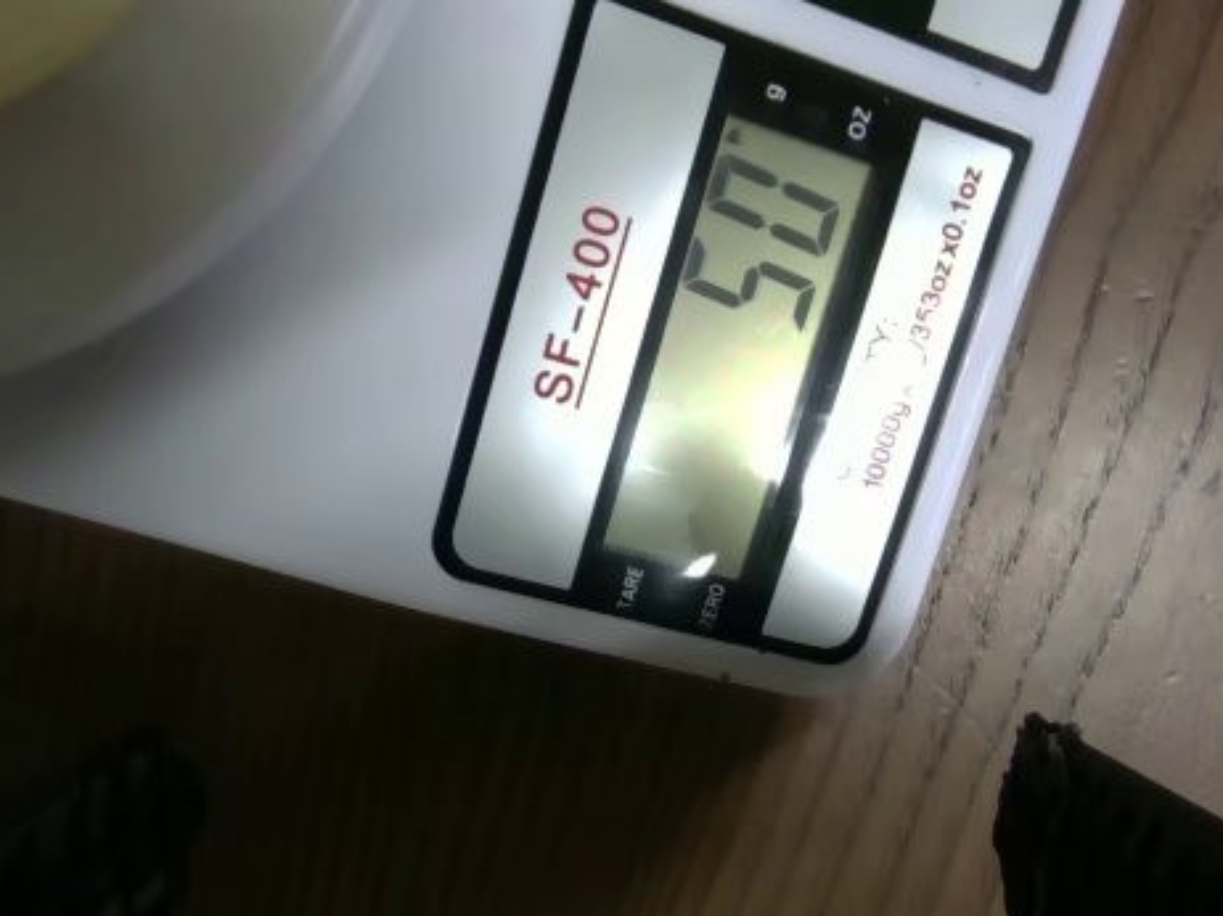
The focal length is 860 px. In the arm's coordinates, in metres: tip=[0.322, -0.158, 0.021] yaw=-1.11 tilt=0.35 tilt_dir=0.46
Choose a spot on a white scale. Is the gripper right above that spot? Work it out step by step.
White scale: at (565, 393)
Spot straight below the gripper: (599, 686)
Offset right in the image ≈ -0.005 m
Offset up in the image ≈ 0.042 m
Image right, in the arm's axes = (cos(yaw), sin(yaw)) = (cos(-1.11), sin(-1.11)) = (0.445, -0.896)
Image up, in the arm's axes = (-sin(yaw), cos(yaw)) = (0.896, 0.445)
Move = offset right × image right + offset up × image up = -0.005 × (0.445, -0.896) + 0.042 × (0.896, 0.445) = (0.035, 0.023) m
New position = tip + move = (0.322, -0.158) + (0.035, 0.023) = (0.357, -0.135) m
Distance to move = √(0.035² + 0.023²) = 0.042 m
Lined up (within 0.02 m)? 0.042 ≥ 0.02, so no
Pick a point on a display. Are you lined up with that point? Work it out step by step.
Display: at (782, 197)
Spot straight below the gripper: (599, 686)
Offset right in the image ≈ 0.020 m
Offset up in the image ≈ 0.066 m
Image right, in the arm's axes = (cos(yaw), sin(yaw)) = (cos(-1.11), sin(-1.11)) = (0.445, -0.896)
Image up, in the arm's axes = (-sin(yaw), cos(yaw)) = (0.896, 0.445)
Move = offset right × image right + offset up × image up = 0.020 × (0.445, -0.896) + 0.066 × (0.896, 0.445) = (0.068, 0.011) m
New position = tip + move = (0.322, -0.158) + (0.068, 0.011) = (0.390, -0.147) m
Distance to move = √(0.068² + 0.011²) = 0.069 m
Lined up (within 0.02 m)? 0.069 ≥ 0.02, so no
